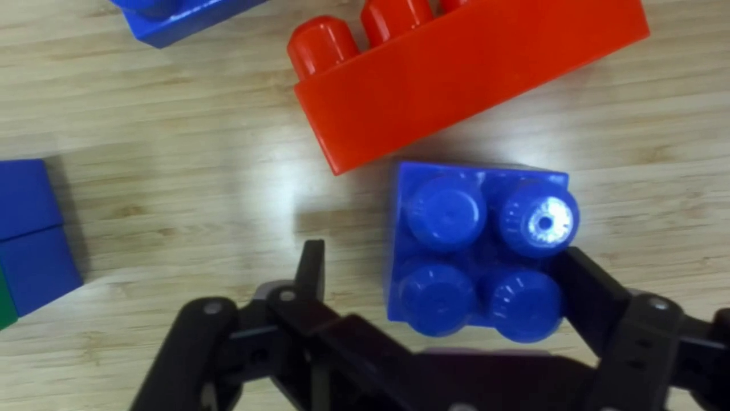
The estimated width of the blue block @ 485,220 is 2.2 inches.
The blue block @ 485,220 lies at roughly 5.6 inches from the camera.
